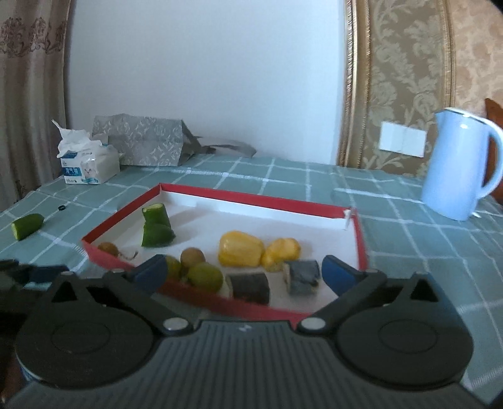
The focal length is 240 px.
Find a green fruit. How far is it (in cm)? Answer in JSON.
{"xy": [207, 277], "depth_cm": 20.4}
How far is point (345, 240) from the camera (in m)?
0.295
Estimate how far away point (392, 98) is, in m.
0.556
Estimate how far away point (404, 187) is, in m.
0.489
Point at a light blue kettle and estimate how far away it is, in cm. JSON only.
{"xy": [444, 183], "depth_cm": 36.3}
